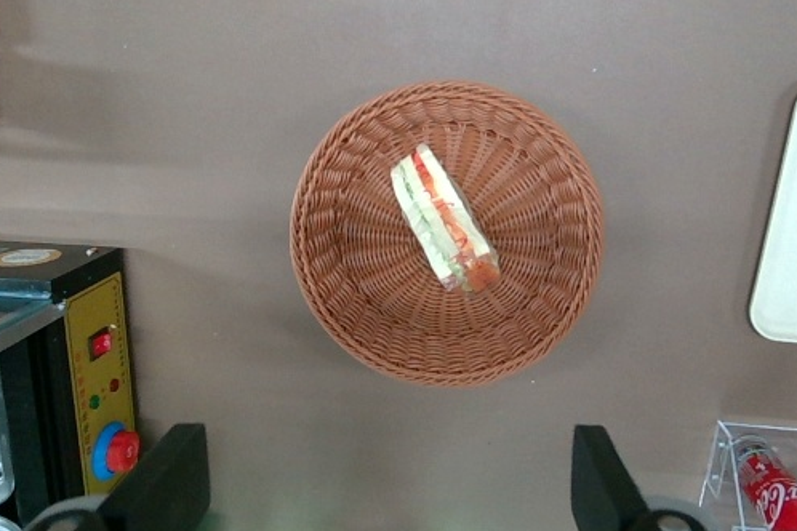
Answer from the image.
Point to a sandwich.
[444, 221]
